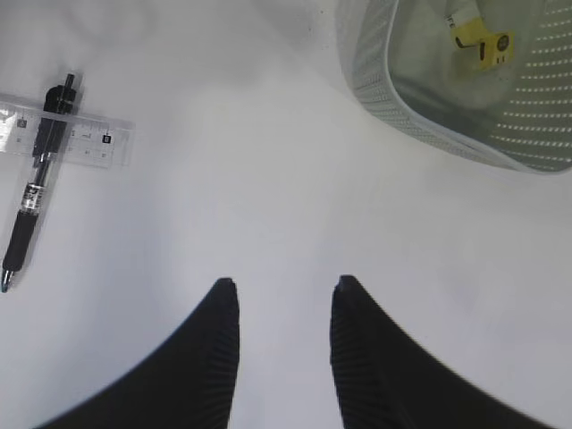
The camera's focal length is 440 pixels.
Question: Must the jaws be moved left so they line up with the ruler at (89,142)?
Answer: yes

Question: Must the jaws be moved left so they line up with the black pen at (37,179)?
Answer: yes

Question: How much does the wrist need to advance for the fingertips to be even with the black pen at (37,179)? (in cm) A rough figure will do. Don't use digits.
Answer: seventeen centimetres

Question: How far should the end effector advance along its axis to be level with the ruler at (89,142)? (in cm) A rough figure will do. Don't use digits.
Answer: eighteen centimetres

